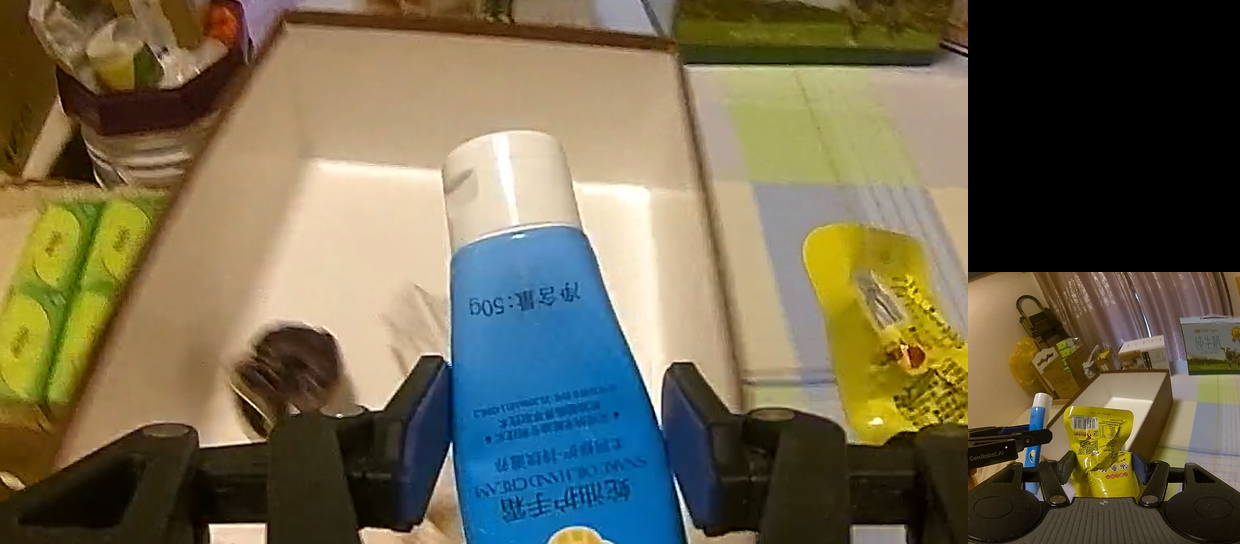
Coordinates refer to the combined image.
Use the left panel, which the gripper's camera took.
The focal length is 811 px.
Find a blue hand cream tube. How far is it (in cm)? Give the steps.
Pixel: (540, 340)
Endpoints: (453, 389), (633, 357)
Apparent size = sqrt((633 - 453)**2 + (389 - 357)**2) = 183 px
Real size ~ 3.1 cm
Depth = focal length * real size / apparent size = 811 * 3.1 / 183 = 13.7 cm
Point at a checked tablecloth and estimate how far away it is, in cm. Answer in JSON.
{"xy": [963, 166], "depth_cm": 57.5}
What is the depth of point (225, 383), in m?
0.375
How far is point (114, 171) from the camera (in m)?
0.994
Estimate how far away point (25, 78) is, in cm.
95.2
